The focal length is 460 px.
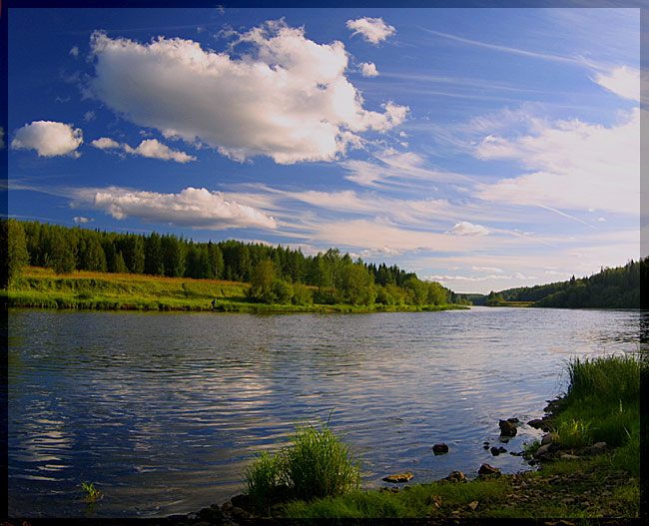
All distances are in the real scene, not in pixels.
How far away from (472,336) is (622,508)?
49.9m

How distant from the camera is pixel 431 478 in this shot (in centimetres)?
1090

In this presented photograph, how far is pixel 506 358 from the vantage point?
3494cm

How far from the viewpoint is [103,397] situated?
1880cm

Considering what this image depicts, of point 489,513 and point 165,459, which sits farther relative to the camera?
point 165,459

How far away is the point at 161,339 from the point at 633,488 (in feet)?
124

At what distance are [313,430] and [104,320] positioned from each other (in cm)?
5209

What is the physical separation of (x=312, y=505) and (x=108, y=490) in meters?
5.02

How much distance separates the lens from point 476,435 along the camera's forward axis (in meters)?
15.0

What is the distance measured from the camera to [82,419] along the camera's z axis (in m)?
15.6

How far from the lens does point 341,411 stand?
17.5 metres

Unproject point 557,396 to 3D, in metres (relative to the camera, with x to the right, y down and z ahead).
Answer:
(10.96, 6.29, 21.75)

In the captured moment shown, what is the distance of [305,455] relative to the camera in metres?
9.05

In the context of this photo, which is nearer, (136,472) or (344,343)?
(136,472)

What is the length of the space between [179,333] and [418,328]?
3588 centimetres

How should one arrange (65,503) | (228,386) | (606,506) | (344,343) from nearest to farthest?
(606,506), (65,503), (228,386), (344,343)

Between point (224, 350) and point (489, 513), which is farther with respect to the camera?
point (224, 350)

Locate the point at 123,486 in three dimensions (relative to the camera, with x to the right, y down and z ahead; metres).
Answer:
(-4.49, 4.99, 10.31)

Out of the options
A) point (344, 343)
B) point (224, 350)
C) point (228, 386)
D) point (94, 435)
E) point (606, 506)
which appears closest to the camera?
point (606, 506)

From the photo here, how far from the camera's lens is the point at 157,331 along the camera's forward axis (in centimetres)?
4681

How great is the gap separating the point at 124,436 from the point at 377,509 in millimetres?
9301

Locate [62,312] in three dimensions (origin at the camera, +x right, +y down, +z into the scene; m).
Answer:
(-36.01, 6.86, 63.53)

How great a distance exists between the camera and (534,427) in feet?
52.6
